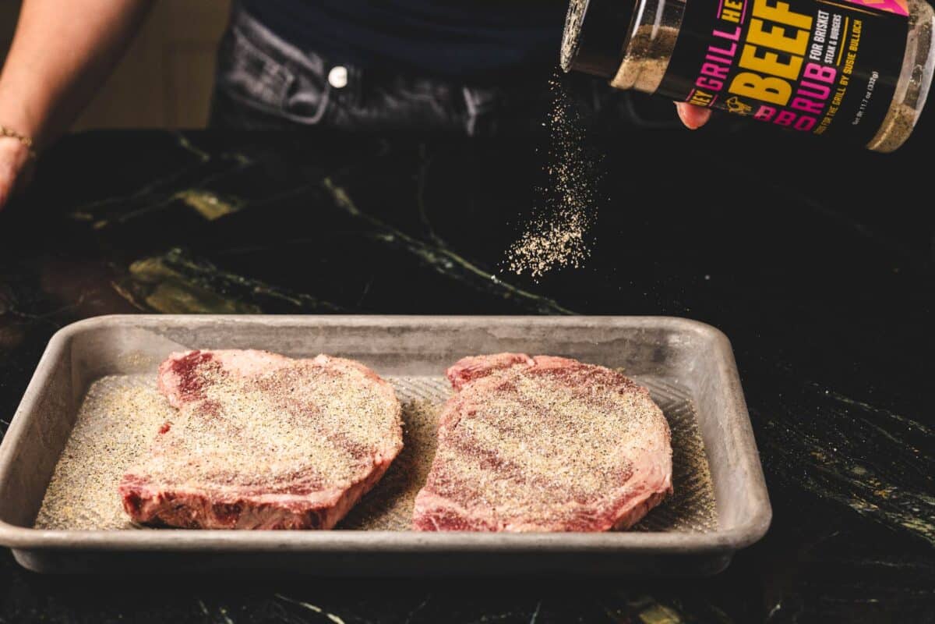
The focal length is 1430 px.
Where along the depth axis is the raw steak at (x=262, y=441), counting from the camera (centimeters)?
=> 74 cm.
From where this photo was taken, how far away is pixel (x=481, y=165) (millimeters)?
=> 1034 mm.
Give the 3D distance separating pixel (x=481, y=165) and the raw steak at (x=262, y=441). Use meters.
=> 0.36 m.
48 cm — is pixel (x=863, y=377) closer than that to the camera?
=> No.
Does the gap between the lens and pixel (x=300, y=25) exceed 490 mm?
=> Yes.
